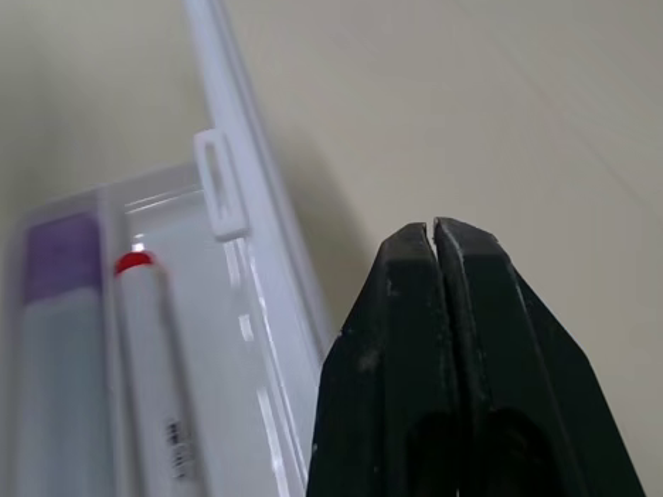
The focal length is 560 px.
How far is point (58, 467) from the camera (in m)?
0.175
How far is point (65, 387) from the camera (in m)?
0.191
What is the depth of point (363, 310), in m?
0.072
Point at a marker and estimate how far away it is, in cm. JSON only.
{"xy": [173, 486], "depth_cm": 17.0}
